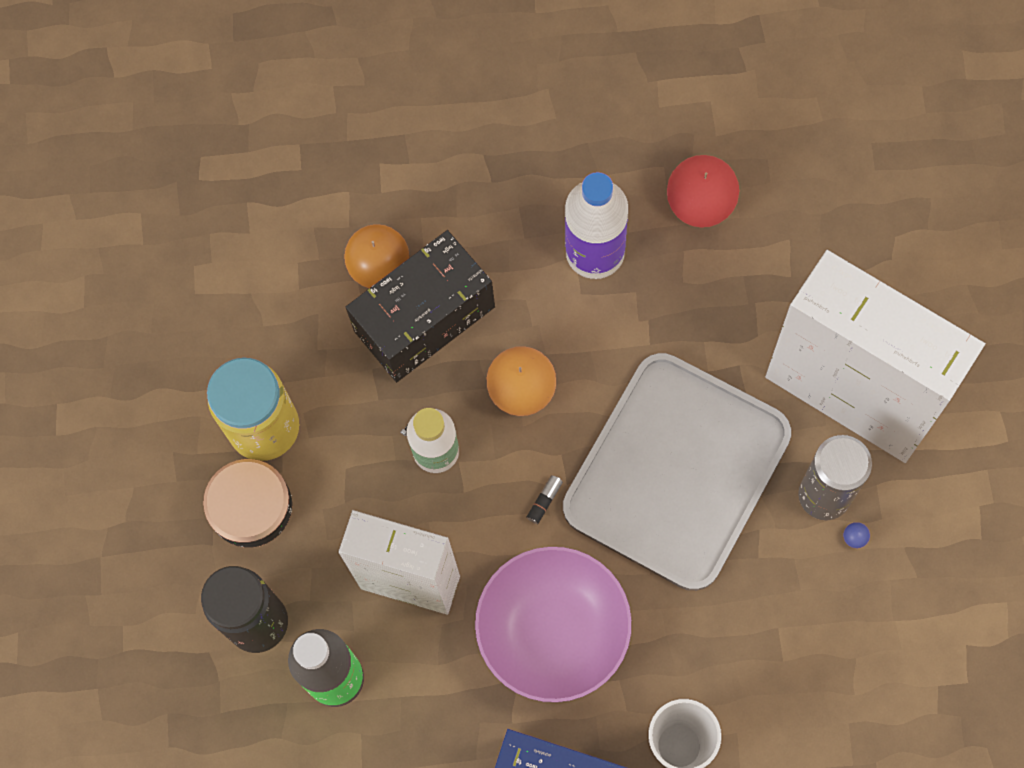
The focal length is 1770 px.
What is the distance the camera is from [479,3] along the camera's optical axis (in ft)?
6.42

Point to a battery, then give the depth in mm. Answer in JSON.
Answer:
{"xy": [544, 499], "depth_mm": 1773}

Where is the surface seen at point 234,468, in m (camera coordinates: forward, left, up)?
(1.771, 0.278, -0.085)

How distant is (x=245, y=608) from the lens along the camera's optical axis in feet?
5.31

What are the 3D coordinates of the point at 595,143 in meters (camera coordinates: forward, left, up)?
(1.903, -0.090, 0.259)

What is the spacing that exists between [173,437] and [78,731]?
0.31 m

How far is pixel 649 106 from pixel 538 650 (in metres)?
0.60

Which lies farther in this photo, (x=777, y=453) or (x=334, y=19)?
(x=334, y=19)

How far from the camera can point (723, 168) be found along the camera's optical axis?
1.82m

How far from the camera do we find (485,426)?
1.81m

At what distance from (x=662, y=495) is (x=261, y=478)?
0.40m

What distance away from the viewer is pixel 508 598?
1.75m

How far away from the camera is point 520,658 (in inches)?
68.26

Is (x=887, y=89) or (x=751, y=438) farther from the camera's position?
(x=887, y=89)

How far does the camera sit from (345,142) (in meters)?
1.91

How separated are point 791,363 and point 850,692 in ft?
1.07

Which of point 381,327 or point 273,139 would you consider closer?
point 381,327

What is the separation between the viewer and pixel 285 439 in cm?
177.6
